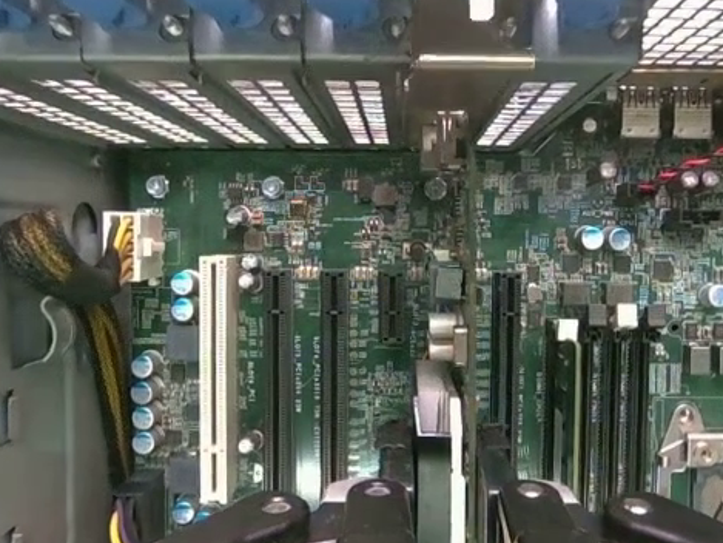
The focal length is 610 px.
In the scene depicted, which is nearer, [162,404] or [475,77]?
[475,77]

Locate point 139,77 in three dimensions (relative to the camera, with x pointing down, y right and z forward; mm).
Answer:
(-39, -44, 123)

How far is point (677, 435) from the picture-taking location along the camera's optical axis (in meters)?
0.21

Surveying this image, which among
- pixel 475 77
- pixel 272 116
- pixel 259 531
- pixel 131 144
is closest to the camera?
pixel 259 531

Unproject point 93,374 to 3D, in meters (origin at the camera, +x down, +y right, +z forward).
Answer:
(0.035, -0.091, 0.214)

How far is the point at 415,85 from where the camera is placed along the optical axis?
12.4 centimetres

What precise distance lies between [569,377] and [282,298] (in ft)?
0.33

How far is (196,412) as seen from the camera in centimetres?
22.4

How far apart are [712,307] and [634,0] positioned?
145mm

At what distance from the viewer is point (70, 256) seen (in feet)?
0.53

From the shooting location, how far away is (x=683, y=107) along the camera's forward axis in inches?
7.54

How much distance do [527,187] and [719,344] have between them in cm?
9.0

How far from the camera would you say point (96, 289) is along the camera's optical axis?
169 mm

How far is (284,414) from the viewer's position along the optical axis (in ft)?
0.72

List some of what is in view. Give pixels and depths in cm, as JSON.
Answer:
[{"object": "motherboard", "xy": [364, 269], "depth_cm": 21.8}]

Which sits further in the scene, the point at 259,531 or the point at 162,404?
the point at 162,404

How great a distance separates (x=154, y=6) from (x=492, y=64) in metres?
0.06

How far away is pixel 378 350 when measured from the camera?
0.22 m
